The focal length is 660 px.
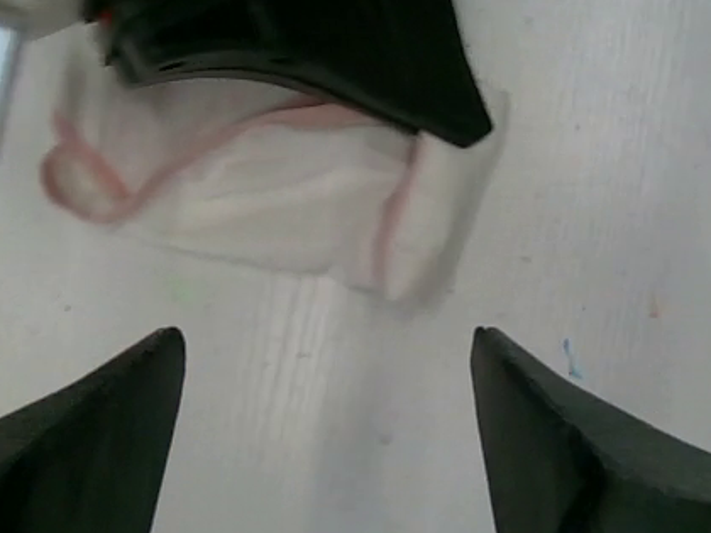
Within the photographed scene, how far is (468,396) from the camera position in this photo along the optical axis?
263 mm

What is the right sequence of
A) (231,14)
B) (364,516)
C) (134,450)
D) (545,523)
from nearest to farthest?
(545,523)
(134,450)
(231,14)
(364,516)

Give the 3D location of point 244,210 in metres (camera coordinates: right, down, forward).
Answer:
(-0.044, -0.023, 0.264)

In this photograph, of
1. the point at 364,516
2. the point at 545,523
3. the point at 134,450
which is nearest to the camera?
the point at 545,523

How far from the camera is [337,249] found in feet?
0.858

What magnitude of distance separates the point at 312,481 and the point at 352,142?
13.8 centimetres

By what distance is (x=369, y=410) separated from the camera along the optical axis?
269 mm

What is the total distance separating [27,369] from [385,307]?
0.156m

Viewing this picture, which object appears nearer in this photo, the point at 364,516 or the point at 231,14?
the point at 231,14

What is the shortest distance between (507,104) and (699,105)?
0.071 m

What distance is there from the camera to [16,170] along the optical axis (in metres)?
0.275

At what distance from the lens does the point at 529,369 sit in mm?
114

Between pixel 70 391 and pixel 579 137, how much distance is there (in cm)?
20.3

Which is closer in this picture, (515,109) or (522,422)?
(522,422)

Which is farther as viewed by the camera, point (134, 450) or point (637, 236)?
point (637, 236)

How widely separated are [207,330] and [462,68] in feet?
0.475

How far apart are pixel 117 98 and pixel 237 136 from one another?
0.172 ft

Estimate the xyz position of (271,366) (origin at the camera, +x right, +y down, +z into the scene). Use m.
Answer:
(-0.034, 0.040, 0.271)

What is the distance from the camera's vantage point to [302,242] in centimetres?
26.3

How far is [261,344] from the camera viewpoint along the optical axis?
0.271 metres

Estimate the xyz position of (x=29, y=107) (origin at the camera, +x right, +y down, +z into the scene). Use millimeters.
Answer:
(-135, -66, 270)

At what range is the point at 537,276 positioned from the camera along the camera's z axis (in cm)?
25.3

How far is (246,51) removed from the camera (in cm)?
18.6
